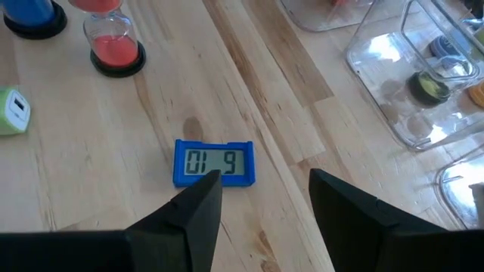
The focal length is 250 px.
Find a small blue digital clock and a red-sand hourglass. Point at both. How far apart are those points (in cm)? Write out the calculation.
Small blue digital clock: pixel (214, 163), depth ≈ 19.2 cm
Red-sand hourglass: pixel (113, 45), depth ≈ 19.8 cm
Gap across the image ≈ 12.7 cm
Depth gap = 19.8 - 19.2 = 0.6 cm
Total distance = √(gap across the image² + depth gap²) = √(12.7² + 0.6²) = 12.7 cm
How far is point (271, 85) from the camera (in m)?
0.250
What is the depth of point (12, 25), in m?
0.208
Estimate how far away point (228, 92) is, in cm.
23.5
